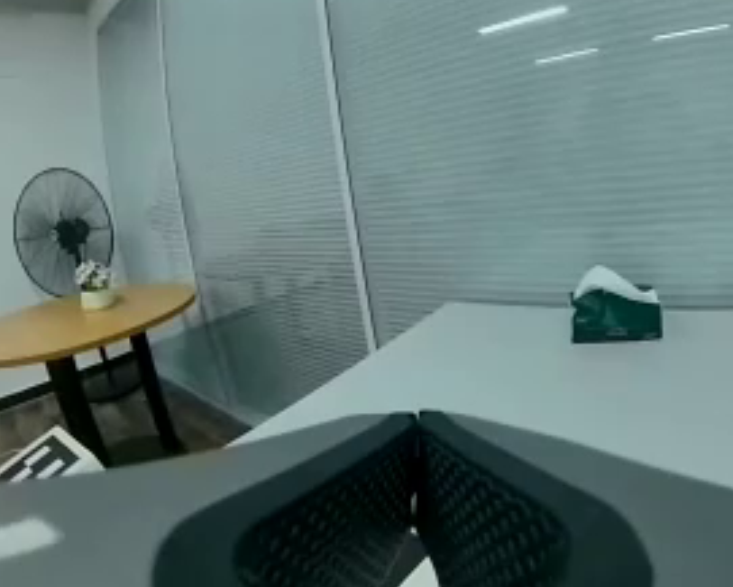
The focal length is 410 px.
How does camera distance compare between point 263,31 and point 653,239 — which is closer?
point 653,239

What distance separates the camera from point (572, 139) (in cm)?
71.5

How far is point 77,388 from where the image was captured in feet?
4.451

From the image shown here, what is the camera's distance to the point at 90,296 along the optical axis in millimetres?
1467

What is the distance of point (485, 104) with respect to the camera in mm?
803

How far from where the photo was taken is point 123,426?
2075 millimetres

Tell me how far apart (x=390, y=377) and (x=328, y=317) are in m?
0.672

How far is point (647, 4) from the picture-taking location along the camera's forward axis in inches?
20.64

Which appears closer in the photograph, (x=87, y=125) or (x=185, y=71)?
(x=185, y=71)

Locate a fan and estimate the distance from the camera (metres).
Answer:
[60, 231], 2.119 metres

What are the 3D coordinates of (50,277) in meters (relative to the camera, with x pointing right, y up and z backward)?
(-1.858, 0.024, -2.148)

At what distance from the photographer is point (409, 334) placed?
875mm

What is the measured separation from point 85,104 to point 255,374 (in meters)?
2.107

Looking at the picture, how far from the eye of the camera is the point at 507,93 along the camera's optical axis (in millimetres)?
764

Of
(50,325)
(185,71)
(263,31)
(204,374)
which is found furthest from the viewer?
(204,374)

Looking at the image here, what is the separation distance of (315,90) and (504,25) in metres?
0.587

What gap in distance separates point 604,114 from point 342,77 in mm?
699

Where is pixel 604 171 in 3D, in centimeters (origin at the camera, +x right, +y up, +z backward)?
(47.0, 22.9, -69.7)
